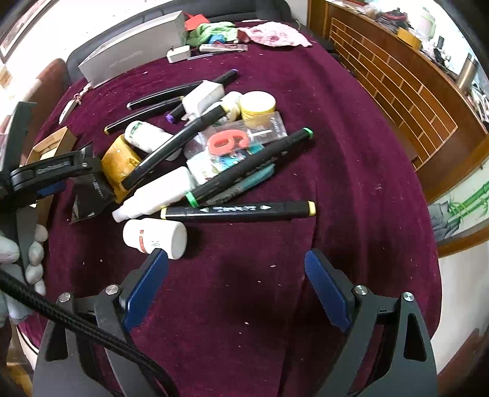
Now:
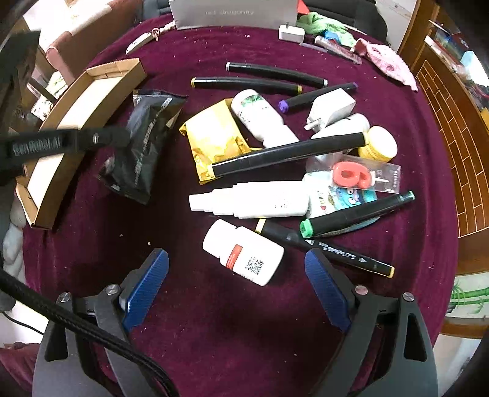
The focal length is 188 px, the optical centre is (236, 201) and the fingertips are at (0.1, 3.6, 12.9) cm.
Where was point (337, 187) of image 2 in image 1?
[219, 158]
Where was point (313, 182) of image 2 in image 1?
[196, 163]
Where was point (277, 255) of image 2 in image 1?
[170, 228]
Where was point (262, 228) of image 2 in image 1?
[166, 214]
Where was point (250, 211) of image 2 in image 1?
[149, 205]
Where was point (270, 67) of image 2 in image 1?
[160, 92]
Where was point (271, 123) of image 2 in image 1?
[154, 136]
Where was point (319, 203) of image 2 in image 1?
[203, 177]
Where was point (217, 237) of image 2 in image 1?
[130, 232]
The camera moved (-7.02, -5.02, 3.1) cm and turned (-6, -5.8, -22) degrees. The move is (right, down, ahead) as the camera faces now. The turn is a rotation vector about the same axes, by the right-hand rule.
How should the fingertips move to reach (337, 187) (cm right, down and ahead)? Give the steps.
In image 1: (219, 158)
Lens distortion: too large to triangulate
Depth ≈ 15.3 cm
Right of the camera ≈ 9.2 cm
Down from the camera ≈ -1.2 cm
Offset = (right, down, depth) − fingertips = (9.2, -1.2, 15.3) − (0.1, 3.6, 12.9) = (9.1, -4.8, 2.4) cm
Between the fingers? no
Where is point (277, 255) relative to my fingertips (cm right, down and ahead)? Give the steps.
In image 1: (170, 228)
Lens distortion: too large to triangulate
Depth ≈ 12.7 cm
Right of the camera ≈ 2.9 cm
Down from the camera ≈ 3.8 cm
Offset = (right, down, depth) − fingertips = (2.9, 3.8, 12.7) − (0.1, 3.6, 12.9) = (2.8, 0.2, -0.2) cm
Between the fingers? maybe
